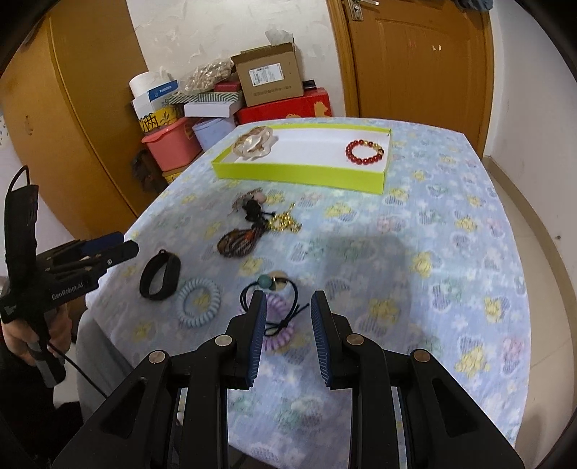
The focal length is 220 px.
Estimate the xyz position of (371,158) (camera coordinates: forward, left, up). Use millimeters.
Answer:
(298, -126, 124)

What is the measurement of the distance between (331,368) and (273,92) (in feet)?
3.12

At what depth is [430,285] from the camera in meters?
0.17

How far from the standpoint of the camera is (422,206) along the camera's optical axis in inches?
8.99

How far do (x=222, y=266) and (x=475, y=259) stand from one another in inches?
10.64

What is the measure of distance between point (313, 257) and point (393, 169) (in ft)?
0.62

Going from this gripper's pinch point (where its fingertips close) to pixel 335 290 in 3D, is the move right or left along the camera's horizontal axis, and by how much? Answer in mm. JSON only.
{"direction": "right", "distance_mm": 41}

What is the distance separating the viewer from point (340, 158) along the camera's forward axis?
32.5cm

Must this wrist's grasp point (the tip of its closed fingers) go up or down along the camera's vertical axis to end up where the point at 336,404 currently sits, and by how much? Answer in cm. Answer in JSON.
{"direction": "down", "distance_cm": 7.9}

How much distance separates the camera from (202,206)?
12.52 inches

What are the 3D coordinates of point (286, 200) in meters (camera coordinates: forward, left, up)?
(0.283, 0.000, 0.054)

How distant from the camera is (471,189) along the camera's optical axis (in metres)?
0.23

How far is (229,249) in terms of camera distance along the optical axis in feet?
0.79

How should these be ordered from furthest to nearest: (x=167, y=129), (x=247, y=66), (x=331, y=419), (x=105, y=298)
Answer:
(x=167, y=129) > (x=247, y=66) > (x=105, y=298) > (x=331, y=419)

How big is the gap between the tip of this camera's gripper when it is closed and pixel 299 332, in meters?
0.06

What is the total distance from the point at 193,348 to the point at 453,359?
0.733 ft

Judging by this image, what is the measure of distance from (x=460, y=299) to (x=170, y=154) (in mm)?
1061

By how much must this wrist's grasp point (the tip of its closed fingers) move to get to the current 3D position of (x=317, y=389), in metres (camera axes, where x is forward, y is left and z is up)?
(0.006, -0.021, -0.071)

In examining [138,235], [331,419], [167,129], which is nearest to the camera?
[331,419]

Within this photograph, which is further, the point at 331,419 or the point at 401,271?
the point at 401,271

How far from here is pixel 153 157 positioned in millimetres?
852

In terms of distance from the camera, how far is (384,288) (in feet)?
0.58

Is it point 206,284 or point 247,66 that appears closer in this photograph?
point 206,284

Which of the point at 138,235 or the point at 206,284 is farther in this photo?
the point at 138,235

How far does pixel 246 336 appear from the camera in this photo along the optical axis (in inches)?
3.19

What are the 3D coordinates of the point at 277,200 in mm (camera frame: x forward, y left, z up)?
(286, 13, 54)

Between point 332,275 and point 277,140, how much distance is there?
33.0 cm
